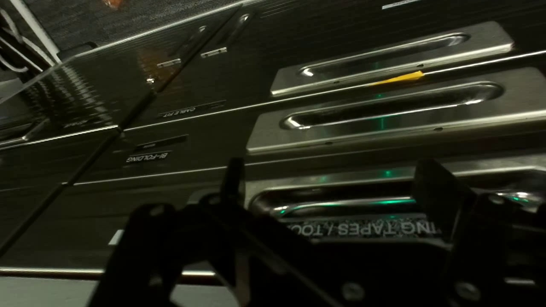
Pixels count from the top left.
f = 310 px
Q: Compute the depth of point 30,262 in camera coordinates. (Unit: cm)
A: About 23.3 centimetres
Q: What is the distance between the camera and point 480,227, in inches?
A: About 3.6 inches
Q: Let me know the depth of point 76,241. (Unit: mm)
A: About 235 millimetres
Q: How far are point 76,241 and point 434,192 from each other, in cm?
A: About 24.5 centimetres
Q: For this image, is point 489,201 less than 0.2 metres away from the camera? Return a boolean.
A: True
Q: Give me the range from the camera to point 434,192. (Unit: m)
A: About 0.142 metres
